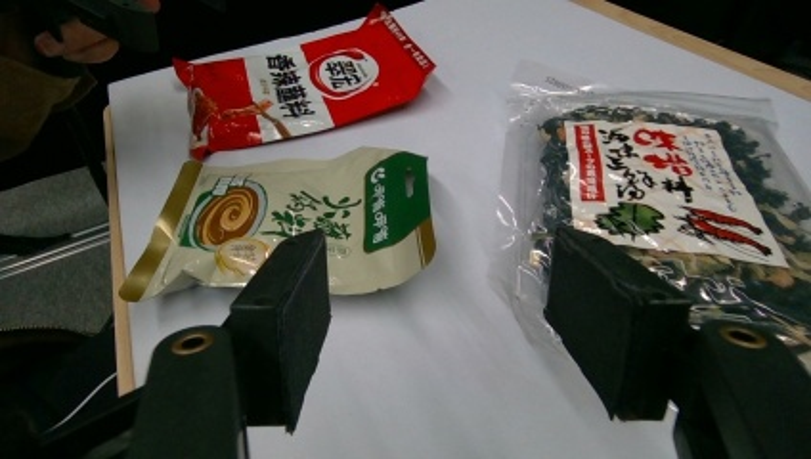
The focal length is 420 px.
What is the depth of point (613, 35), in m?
0.426
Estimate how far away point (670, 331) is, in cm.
6.7
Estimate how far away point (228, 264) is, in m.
0.230
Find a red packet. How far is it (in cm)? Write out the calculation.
Position in the image: (272, 98)
Edges: (190, 111), (420, 48)
Span in the image = √((420 − 190)² + (111 − 48)²) = 238 px
True span ≈ 20.7 cm
Distance from the camera = focal length × true span ÷ span in the image = 420 × 20.7 ÷ 238 = 36.5 cm
